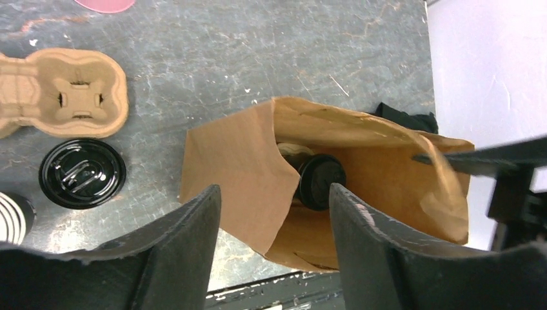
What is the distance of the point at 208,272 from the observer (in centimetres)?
12.5

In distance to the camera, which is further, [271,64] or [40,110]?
[271,64]

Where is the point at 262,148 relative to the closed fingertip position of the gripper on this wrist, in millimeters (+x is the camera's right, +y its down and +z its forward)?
(-10, -25, 77)

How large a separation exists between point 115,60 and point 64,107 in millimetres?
108

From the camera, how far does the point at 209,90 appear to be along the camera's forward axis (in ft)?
1.608

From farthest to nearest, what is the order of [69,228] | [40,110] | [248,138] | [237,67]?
1. [237,67]
2. [69,228]
3. [40,110]
4. [248,138]

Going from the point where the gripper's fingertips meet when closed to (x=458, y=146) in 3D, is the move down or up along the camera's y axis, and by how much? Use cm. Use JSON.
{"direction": "up", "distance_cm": 2.9}

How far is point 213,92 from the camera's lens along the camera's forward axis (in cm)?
49.3

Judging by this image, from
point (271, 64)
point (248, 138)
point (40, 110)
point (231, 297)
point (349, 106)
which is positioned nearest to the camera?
point (248, 138)

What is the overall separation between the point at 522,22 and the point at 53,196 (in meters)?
1.005

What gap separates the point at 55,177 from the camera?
336 millimetres

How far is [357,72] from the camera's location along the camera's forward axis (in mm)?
672

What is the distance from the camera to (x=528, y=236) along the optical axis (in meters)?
0.224

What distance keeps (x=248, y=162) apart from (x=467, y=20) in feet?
2.840

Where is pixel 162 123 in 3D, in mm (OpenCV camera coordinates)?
(-186, -52, 447)

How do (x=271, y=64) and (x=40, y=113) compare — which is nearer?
(x=40, y=113)

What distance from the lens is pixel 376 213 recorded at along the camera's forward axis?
4.02 inches

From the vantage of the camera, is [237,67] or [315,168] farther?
[237,67]

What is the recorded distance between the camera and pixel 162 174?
1.447 ft

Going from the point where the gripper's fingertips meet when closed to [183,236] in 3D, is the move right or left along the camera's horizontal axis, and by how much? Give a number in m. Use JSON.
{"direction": "left", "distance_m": 0.029}

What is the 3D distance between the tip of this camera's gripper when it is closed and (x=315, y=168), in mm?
265

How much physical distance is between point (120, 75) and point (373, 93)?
555 millimetres

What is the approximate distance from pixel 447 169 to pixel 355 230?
0.199 metres

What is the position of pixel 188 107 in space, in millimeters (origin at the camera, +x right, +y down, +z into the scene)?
(-152, -81, 469)

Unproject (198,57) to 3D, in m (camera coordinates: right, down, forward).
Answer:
(-0.139, -0.172, 0.485)

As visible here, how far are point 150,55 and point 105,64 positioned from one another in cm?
10.3

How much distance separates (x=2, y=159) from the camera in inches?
13.80
